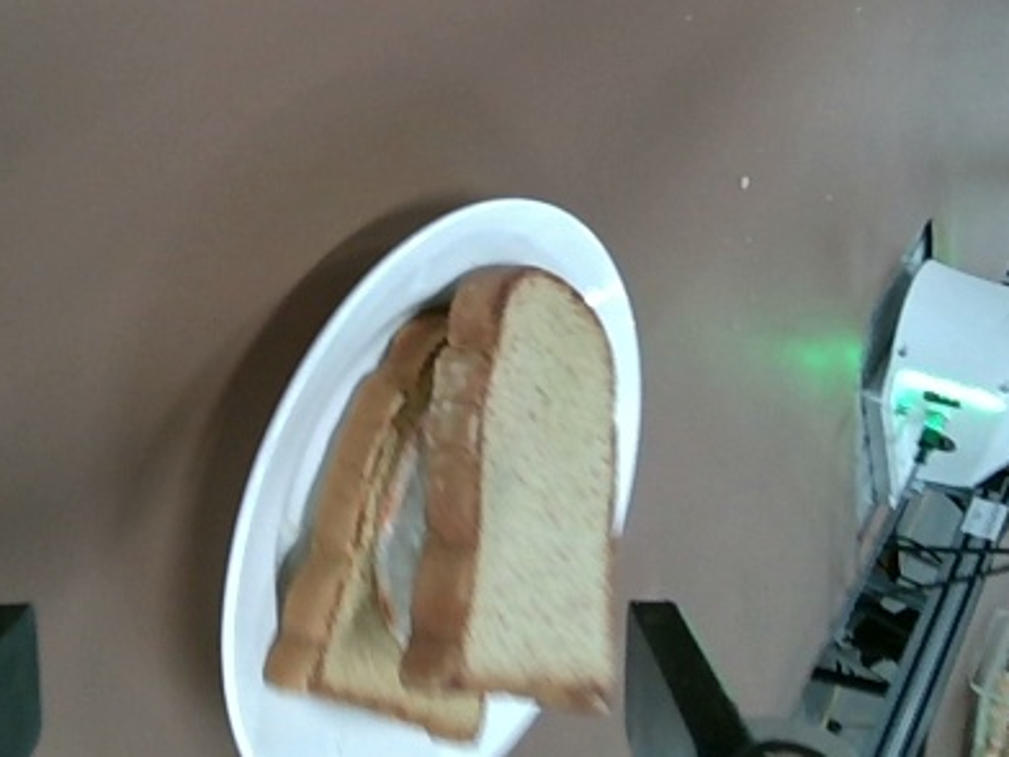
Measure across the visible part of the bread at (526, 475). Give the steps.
Actual size ≈ 13.4 cm
Edge pixels: (506, 690), (546, 273)
Size in the image = √((546 - 506)² + (690 - 273)²) = 419 px
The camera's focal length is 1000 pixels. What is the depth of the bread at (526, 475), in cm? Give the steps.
Depth = focal length · actual size / size in the image = 1000 · 13.4 / 419 = 32.0 cm
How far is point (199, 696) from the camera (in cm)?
30.1
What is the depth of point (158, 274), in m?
0.269
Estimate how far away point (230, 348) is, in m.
0.291
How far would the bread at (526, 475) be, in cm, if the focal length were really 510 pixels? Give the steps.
Depth = focal length · actual size / size in the image = 510 · 13.4 / 419 = 16.3 cm
